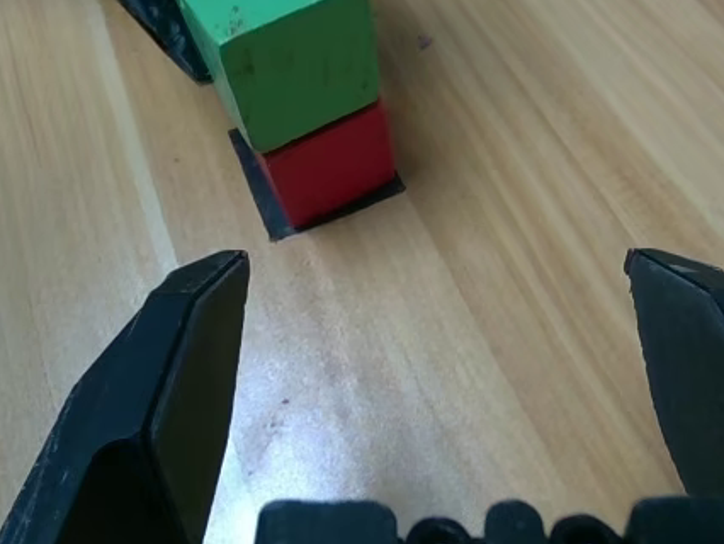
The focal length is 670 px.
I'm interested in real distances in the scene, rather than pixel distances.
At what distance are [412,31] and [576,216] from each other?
0.103m

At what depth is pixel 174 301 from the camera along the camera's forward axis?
100mm

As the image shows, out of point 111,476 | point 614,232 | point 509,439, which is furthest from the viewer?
point 614,232

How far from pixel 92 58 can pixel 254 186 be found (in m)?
0.101

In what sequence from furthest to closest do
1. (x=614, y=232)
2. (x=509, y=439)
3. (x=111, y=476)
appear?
1. (x=614, y=232)
2. (x=509, y=439)
3. (x=111, y=476)

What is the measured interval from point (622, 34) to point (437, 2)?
2.88 inches

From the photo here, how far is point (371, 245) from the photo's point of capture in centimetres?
21.7

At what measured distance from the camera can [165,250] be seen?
0.225 m

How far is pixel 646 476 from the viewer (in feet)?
0.577

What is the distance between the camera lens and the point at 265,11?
6.04 inches

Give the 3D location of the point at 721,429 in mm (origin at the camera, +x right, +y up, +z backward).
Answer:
(49, -21, -90)

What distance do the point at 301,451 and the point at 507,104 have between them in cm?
13.9

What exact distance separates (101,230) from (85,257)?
0.036ft

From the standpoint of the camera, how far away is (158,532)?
89 millimetres

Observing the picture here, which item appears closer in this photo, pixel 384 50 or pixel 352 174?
pixel 352 174

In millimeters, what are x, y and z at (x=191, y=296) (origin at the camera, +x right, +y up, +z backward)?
(-26, -4, -102)

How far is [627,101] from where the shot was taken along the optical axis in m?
0.233

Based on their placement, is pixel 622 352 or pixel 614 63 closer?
pixel 622 352

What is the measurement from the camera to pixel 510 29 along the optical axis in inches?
10.03

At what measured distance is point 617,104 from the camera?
23.2 centimetres

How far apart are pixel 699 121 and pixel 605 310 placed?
8.1 cm

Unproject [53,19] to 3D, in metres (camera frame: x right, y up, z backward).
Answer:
(-0.134, 0.110, -0.285)

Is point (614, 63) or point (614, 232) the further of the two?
point (614, 63)
